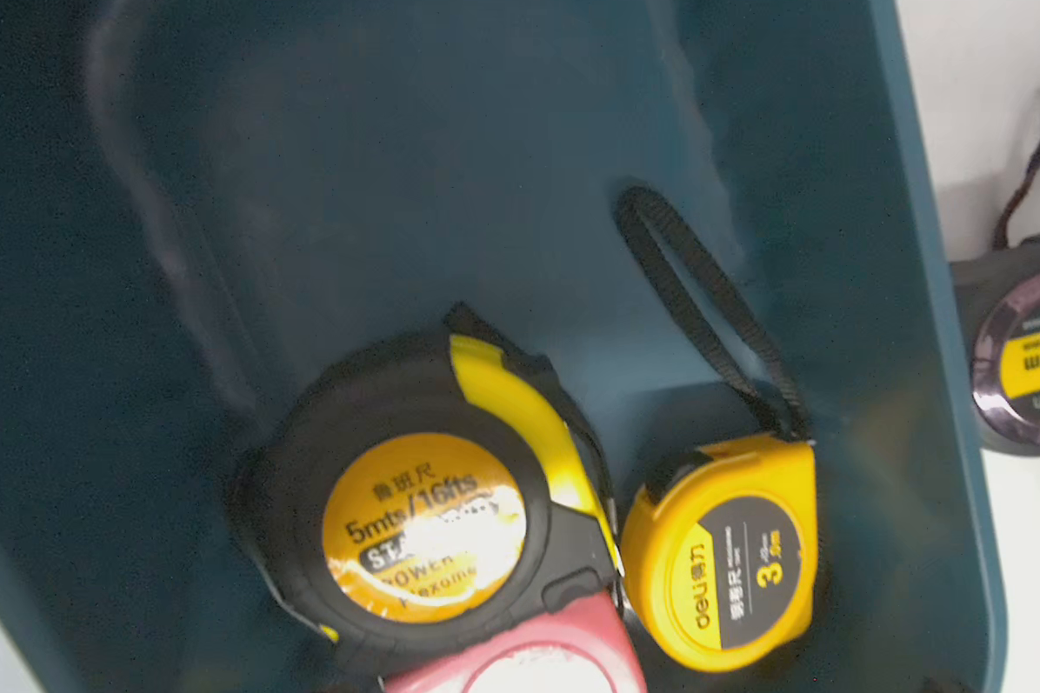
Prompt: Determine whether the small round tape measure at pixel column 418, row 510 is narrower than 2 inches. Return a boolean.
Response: false

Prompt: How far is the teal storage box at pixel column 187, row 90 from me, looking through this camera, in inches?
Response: 5.5 inches

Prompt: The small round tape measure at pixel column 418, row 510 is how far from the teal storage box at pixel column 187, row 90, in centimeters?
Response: 11.0 centimeters

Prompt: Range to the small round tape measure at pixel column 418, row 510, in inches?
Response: 5.6 inches

